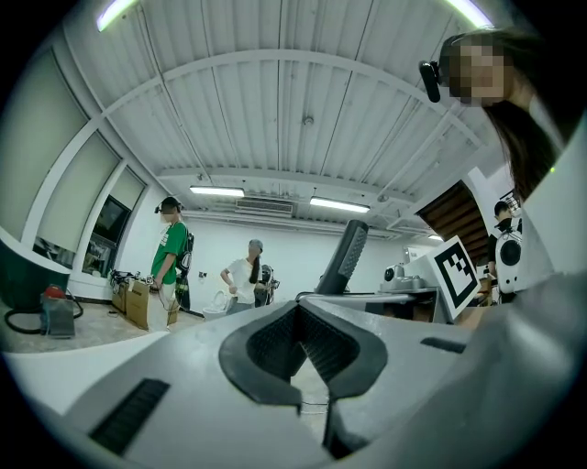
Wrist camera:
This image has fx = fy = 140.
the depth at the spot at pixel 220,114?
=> 137 centimetres
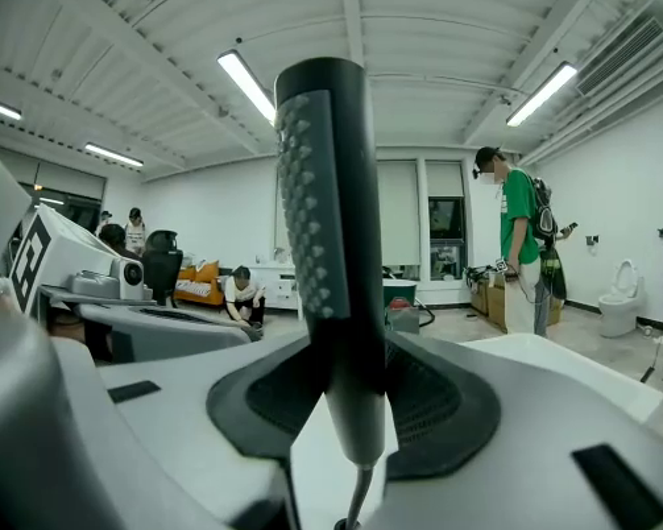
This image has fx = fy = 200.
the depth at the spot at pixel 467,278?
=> 281 centimetres
